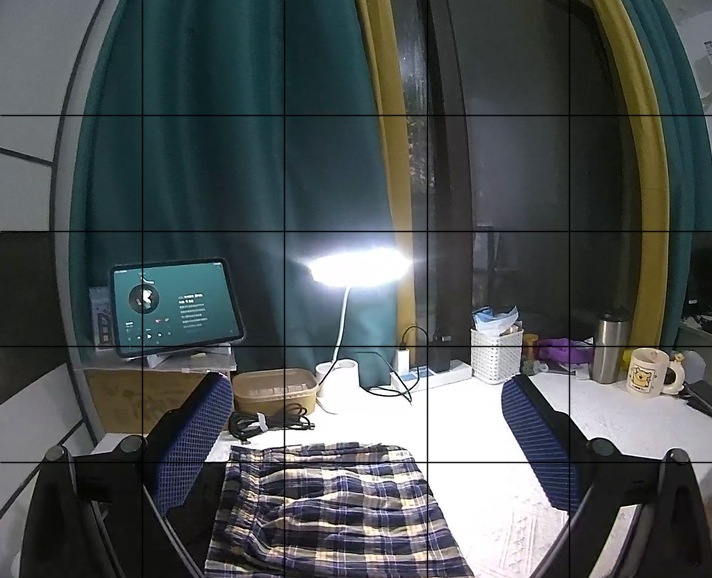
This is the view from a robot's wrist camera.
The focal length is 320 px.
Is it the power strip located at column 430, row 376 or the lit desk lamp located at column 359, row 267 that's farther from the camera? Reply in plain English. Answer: The power strip lies farther out.
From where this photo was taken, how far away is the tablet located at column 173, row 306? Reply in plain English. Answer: Somewhere near 20.4 inches.
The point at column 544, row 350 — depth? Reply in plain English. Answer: 28.7 inches.
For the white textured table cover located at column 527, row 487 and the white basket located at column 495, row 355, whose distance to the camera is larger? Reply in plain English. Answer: Looks like the white basket.
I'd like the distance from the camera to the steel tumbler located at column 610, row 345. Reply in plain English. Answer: 21.1 inches from the camera.
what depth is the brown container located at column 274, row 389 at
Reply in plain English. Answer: About 22.6 inches from the camera.
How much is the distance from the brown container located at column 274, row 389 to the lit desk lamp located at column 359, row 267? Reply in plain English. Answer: Around 11.1 inches.
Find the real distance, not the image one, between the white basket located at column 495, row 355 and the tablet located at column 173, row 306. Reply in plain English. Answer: About 26.2 inches apart.
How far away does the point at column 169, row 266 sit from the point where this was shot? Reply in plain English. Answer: Looks like 21.4 inches.
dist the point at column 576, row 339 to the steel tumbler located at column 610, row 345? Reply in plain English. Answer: Approximately 8.9 inches.
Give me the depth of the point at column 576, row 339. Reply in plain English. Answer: Looks like 29.6 inches.
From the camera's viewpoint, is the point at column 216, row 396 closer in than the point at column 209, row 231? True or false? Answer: True.
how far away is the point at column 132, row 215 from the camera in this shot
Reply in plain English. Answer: Maybe 22.1 inches.
